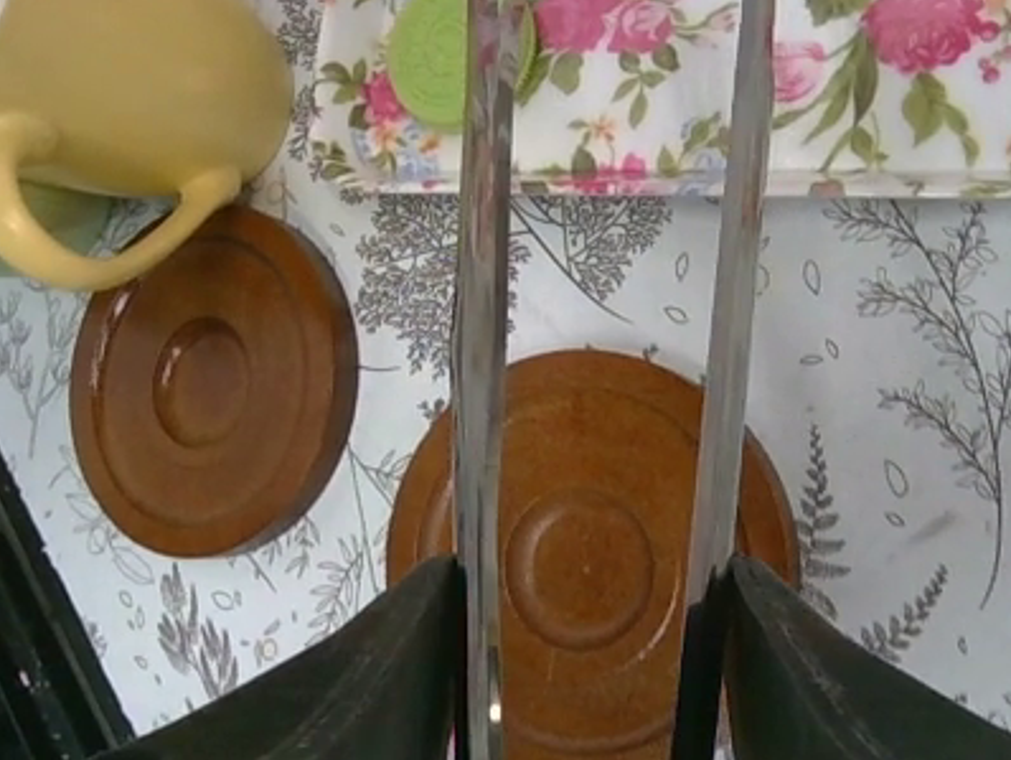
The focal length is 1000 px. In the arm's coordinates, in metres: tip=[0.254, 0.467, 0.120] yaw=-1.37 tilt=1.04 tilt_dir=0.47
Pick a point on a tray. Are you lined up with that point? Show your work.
Tray: at (974, 8)
Where the gripper would land if lowered straight down: (768, 574)
Gap right in the image ≈ 0.052 m
Gap up in the image ≈ 0.127 m
Image right, in the arm's axes = (cos(yaw), sin(yaw)) = (cos(-1.37), sin(-1.37)) = (0.199, -0.980)
Image up, in the arm's axes = (-sin(yaw), cos(yaw)) = (0.980, 0.199)
Move = gap right * image right + gap up * image up = 0.052 * (0.199, -0.980) + 0.127 * (0.980, 0.199) = (0.135, -0.026) m
New position = tip + move = (0.254, 0.467) + (0.135, -0.026) = (0.389, 0.441) m
Distance to move = sqrt(0.135^2 + (-0.026)^2) = 0.137 m
Lined up (within 0.02 m)? 0.137 >= 0.02, so no
